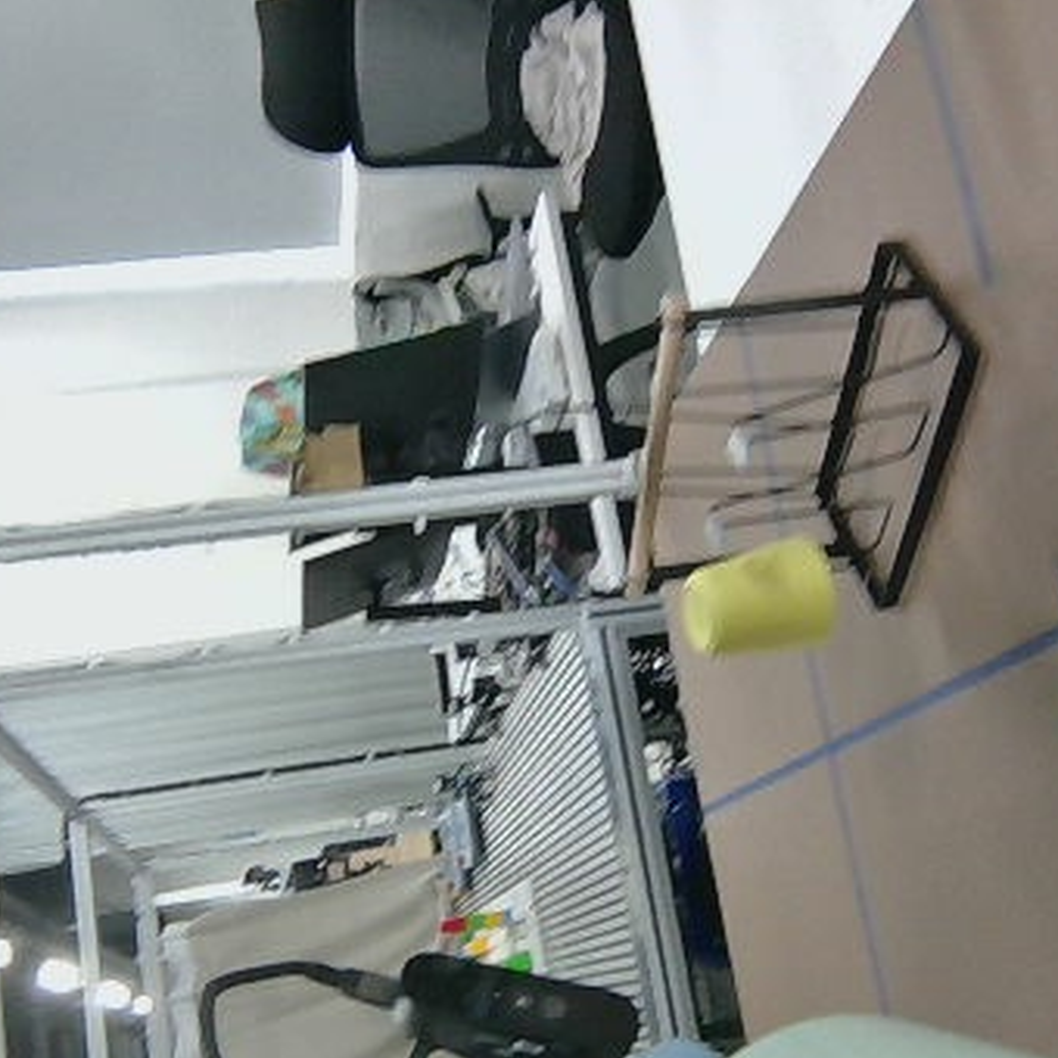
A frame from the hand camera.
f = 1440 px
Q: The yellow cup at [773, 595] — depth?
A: 0.946 metres.
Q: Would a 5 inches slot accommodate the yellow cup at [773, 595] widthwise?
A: Yep.
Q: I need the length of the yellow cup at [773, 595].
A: 0.101 metres.
